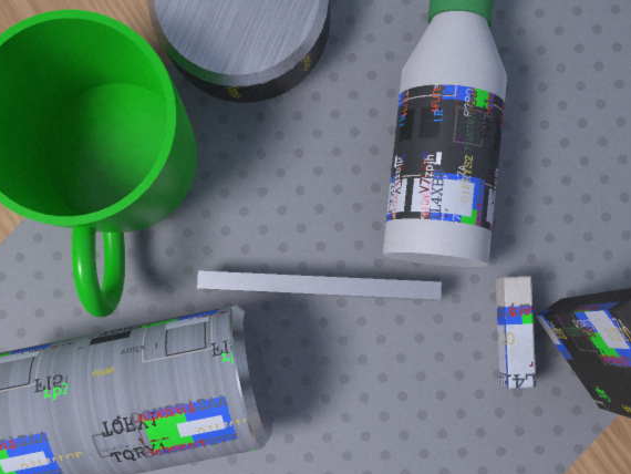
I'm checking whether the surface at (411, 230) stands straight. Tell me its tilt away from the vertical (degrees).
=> 56°.
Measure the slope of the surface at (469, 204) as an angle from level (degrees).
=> 26°.
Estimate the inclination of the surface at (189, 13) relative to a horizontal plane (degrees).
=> 0°.
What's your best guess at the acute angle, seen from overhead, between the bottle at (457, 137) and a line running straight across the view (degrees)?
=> 84°.
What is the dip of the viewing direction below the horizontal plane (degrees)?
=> 83°.
